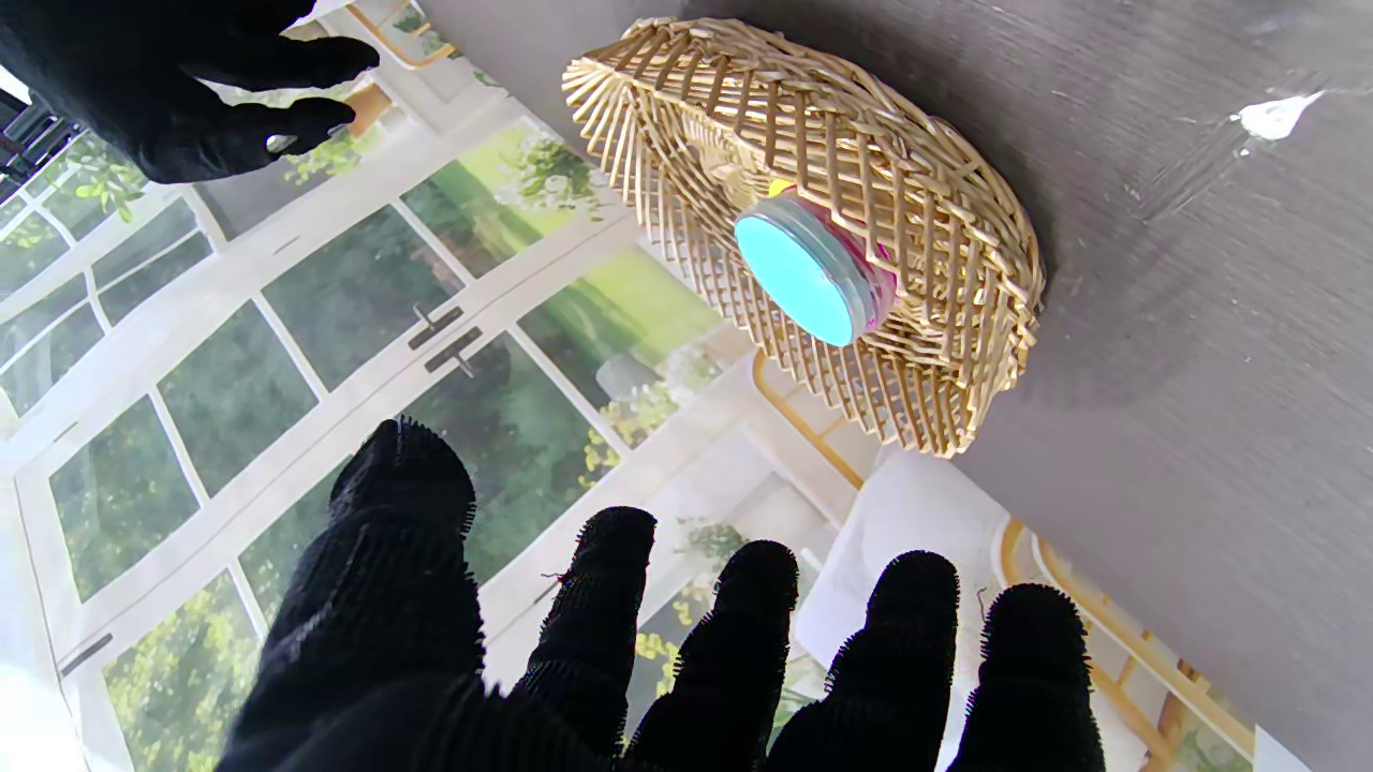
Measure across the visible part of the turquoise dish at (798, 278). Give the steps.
Physical size ~ 8.7 cm
Edge pixels: (751, 205), (874, 329)
Size in pixels = sqrt((874 - 751)**2 + (329 - 205)**2) = 175 px
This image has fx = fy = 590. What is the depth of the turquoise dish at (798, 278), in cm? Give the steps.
Distance = focal length * physical size / size in pixels = 590 * 8.7 / 175 = 29.3 cm
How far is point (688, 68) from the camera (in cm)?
25.2
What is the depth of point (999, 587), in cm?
49.9
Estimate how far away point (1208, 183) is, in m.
0.173
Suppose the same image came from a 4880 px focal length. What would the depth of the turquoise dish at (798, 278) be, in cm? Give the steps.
Distance = focal length * physical size / size in pixels = 4880 * 8.7 / 175 = 242.6 cm
